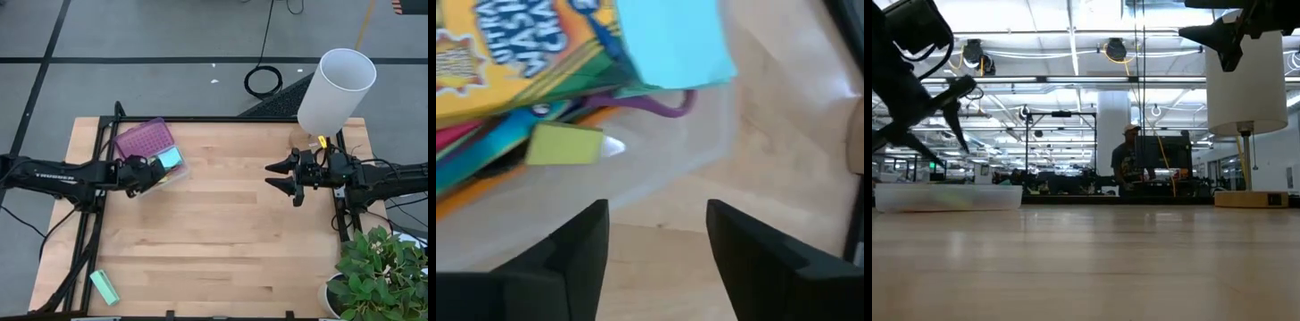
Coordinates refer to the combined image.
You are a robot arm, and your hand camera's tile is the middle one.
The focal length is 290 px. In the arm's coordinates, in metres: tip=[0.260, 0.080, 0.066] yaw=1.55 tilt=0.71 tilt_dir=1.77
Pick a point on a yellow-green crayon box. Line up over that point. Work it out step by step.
Yellow-green crayon box: pixel (480, 53)
Spot straight below the gripper: (566, 176)
Offset right in the image ≈ -0.049 m
Offset up in the image ≈ 0.057 m
Image right, in the arm's axes = (cos(yaw), sin(yaw)) = (cos(1.55), sin(1.55)) = (0.021, 1.000)
Image up, in the arm's axes = (-sin(yaw), cos(yaw)) = (-1.000, 0.021)
Move = offset right × image right + offset up × image up = -0.049 × (0.021, 1.000) + 0.057 × (-1.000, 0.021) = (-0.058, -0.048) m
Target = tip + move = (0.260, 0.080) + (-0.058, -0.048) = (0.202, 0.032) m
Distance to move = √((-0.058)² + (-0.048)²) = 0.075 m
Lined up already (within 0.02 m)? 0.075 ≥ 0.02, so no
